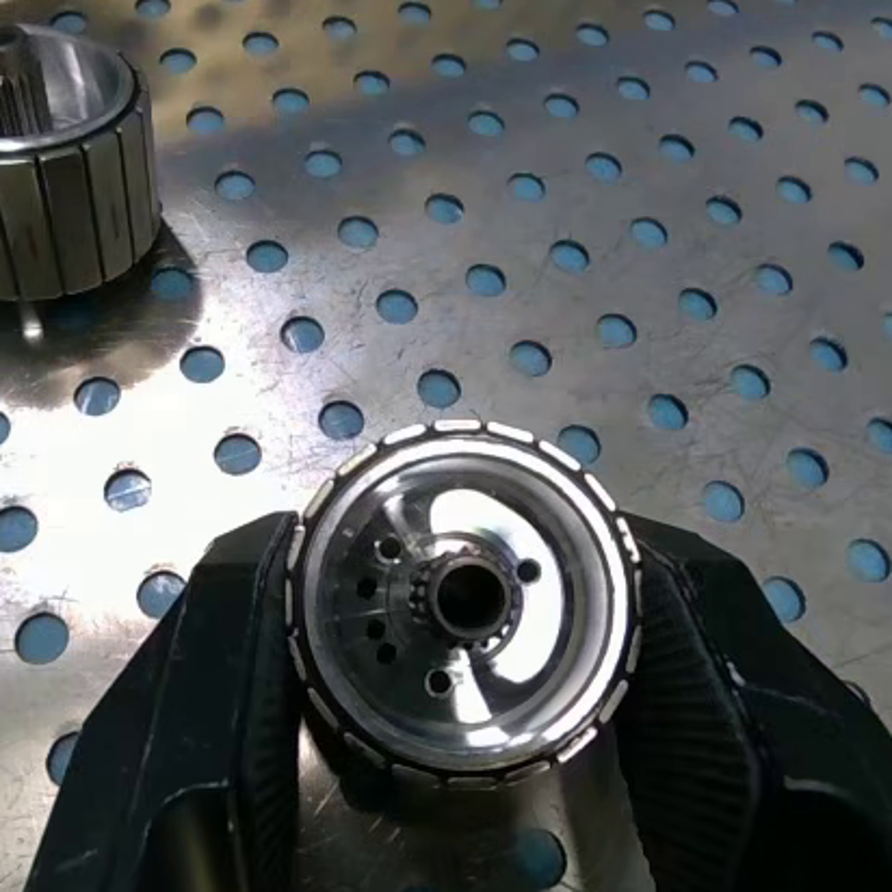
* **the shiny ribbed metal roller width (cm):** 3.5
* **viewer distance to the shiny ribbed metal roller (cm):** 8.4
